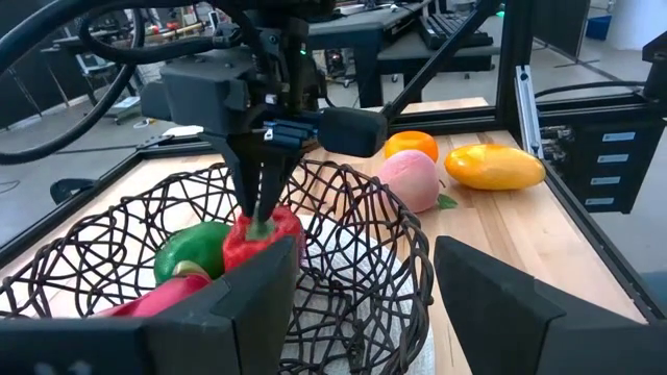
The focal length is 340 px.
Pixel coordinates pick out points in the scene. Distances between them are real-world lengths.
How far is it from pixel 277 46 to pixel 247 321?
182 millimetres

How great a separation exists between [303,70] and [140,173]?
2.041ft

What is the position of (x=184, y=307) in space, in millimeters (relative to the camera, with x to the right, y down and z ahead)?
(-28, 21, 62)

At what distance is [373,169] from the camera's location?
0.56 m

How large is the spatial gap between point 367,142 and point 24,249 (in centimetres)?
57.8

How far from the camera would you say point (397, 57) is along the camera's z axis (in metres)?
0.89

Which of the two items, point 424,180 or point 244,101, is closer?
point 244,101

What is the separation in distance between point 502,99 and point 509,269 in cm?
58.8

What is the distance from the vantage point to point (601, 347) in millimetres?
47

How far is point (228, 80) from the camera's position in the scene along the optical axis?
0.640 feet

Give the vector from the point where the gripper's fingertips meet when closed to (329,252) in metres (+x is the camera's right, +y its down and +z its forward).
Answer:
(-0.017, 0.049, 0.268)

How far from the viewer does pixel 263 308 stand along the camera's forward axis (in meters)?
0.07

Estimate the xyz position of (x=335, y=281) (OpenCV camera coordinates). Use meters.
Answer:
(-0.001, 0.093, 0.348)

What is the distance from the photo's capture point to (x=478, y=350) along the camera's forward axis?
8.0 centimetres

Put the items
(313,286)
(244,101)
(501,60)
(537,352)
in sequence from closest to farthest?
(537,352), (244,101), (313,286), (501,60)

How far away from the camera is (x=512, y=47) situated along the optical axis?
20.86 inches

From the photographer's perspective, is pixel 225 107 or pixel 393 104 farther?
pixel 393 104

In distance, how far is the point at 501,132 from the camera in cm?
61.0

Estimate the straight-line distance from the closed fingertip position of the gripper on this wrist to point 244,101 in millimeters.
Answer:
134

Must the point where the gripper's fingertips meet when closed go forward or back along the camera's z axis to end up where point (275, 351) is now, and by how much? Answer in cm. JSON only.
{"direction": "back", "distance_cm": 2.6}

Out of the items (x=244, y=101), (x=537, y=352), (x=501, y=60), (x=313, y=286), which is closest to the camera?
(x=537, y=352)

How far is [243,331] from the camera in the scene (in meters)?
0.06

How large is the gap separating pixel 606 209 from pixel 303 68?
0.73 m

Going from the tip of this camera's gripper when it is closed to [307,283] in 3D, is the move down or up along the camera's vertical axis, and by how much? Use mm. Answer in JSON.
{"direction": "down", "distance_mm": 77}

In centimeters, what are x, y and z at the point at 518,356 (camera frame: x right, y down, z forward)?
(3.6, 3.2, 6.6)

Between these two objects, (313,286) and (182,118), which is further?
(313,286)
